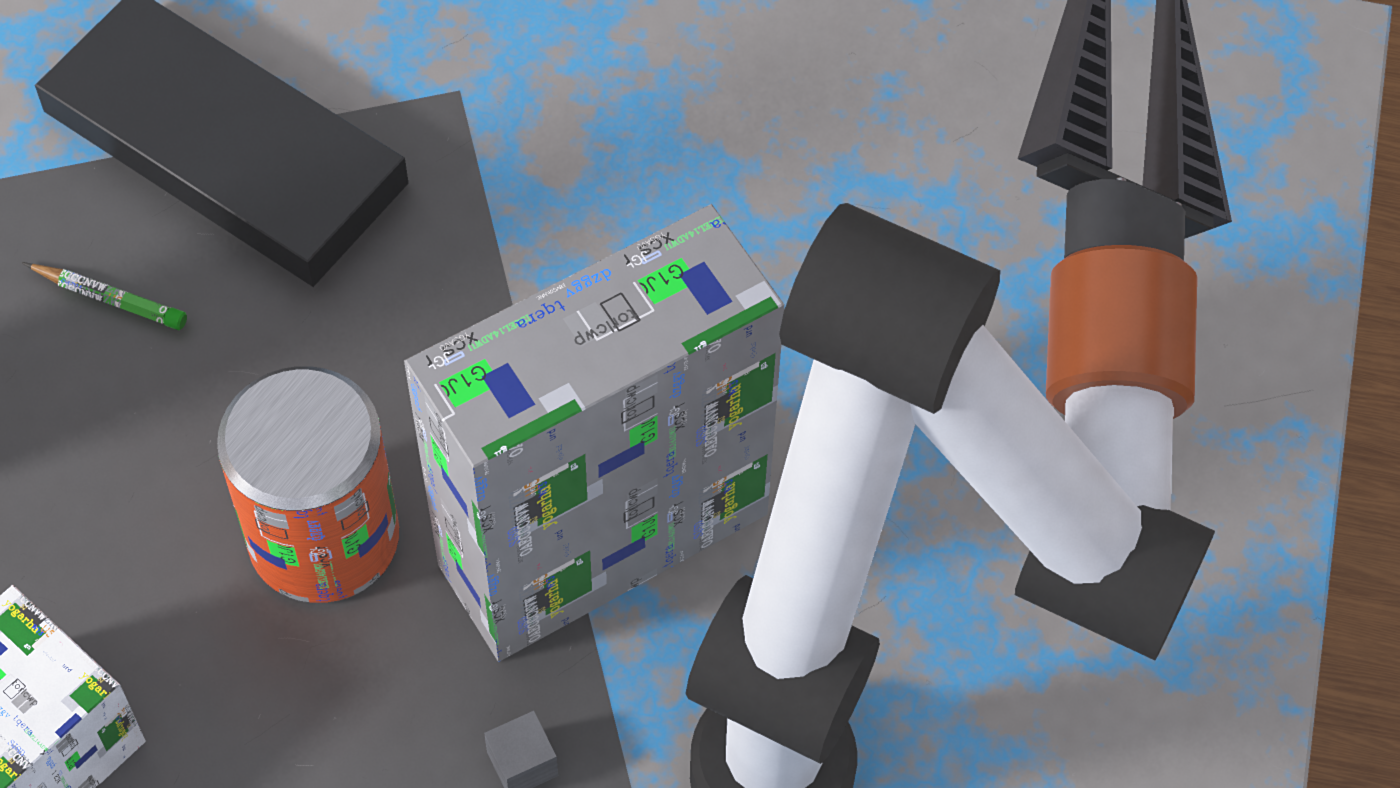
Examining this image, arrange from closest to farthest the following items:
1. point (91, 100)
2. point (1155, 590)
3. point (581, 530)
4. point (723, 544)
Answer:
point (1155, 590) < point (581, 530) < point (723, 544) < point (91, 100)

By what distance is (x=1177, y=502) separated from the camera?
4.387 feet

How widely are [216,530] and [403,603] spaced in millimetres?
101

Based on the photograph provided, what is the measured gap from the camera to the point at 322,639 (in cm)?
129.5

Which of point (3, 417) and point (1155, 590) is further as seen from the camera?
point (3, 417)

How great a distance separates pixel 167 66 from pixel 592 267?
373 mm

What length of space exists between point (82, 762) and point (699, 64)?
19.77 inches

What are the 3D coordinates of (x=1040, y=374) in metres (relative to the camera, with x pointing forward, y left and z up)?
(1.371, -0.173, 0.010)

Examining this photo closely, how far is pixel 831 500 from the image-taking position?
1.05m

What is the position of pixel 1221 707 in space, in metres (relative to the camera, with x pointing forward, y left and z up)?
(1.285, -0.248, -0.149)

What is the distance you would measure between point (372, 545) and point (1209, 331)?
1.451 ft

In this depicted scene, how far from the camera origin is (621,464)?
46.79 inches

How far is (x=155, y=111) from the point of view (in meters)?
1.41

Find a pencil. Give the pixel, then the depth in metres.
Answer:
[113, 296], 1.374 metres

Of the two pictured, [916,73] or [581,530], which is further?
[916,73]

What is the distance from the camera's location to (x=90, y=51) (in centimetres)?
142.6

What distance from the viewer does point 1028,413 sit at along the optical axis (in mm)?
1033

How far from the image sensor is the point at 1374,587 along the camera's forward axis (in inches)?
82.50
